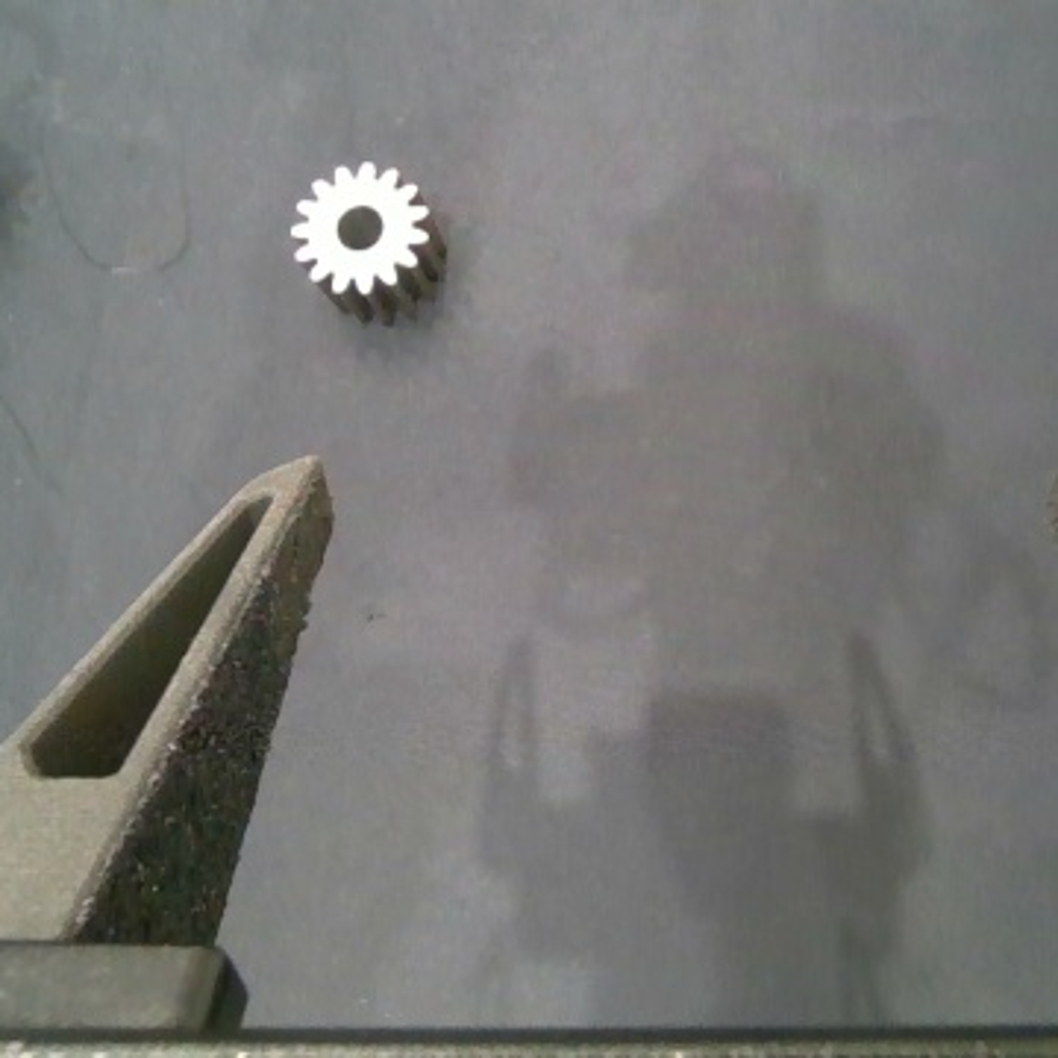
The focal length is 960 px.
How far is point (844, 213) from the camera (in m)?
0.305
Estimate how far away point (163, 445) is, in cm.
30.8
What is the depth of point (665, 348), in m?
0.303
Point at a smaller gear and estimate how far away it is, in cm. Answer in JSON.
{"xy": [368, 236], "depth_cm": 29.8}
